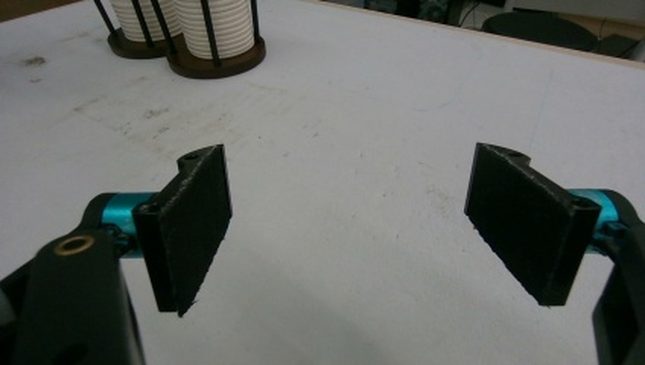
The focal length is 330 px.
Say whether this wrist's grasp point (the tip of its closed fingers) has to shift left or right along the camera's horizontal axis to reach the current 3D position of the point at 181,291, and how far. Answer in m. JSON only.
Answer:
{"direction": "left", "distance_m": 0.042}

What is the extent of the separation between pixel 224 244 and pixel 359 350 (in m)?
0.094

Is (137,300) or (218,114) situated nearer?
(137,300)

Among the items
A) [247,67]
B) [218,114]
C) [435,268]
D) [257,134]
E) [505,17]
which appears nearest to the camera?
[435,268]

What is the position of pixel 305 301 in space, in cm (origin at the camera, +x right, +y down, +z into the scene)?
(-0.9, 6.0, 16.6)

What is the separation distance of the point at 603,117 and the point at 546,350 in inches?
8.82

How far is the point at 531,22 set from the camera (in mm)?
1008

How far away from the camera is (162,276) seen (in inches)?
2.87

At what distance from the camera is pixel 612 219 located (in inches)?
3.06

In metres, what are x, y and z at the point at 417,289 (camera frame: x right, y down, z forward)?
(0.049, 0.055, 0.169)

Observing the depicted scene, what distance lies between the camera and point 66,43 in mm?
410

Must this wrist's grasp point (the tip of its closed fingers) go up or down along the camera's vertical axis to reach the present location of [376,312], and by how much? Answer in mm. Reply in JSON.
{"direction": "down", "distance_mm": 57}

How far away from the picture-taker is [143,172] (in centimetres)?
23.7

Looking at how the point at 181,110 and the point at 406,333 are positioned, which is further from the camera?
the point at 181,110

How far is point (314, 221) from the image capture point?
202 mm

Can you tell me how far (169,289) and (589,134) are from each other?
312mm

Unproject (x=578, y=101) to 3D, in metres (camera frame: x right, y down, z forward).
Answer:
(0.229, -0.072, 0.292)

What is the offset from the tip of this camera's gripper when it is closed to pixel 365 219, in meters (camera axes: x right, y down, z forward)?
(0.018, 0.016, 0.090)

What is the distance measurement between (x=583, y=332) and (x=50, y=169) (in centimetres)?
34.2

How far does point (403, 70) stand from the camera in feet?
1.113

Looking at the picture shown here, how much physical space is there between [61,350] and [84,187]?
0.224 metres

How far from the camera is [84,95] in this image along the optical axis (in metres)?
0.318

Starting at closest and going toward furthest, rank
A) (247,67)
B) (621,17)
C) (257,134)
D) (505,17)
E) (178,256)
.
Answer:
(178,256), (257,134), (247,67), (505,17), (621,17)

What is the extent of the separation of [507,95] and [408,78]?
0.091m

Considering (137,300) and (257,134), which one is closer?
(137,300)

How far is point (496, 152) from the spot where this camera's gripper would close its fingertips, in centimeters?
4.8

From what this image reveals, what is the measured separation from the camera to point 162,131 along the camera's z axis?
272 millimetres
